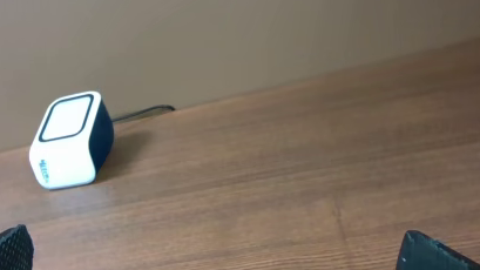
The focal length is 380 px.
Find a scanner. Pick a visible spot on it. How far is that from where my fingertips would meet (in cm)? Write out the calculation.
Where the fingertips would meet: pixel (214, 247), depth: about 9.5 cm
Scanner: pixel (69, 156), depth: about 49.1 cm
Forward = object depth - fingertip depth = 49.1 - 9.5 = 39.6 cm
Right of the fingertips: about -18.7 cm
Down from the fingertips: about 2.8 cm
Distance = sqrt(forward^2 + right^2 + down^2) = sqrt(39.6^2 + (-18.7)^2 + 2.8^2) = 43.9 cm
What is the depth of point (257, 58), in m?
0.61
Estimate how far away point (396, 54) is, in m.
0.60
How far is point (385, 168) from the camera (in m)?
0.38
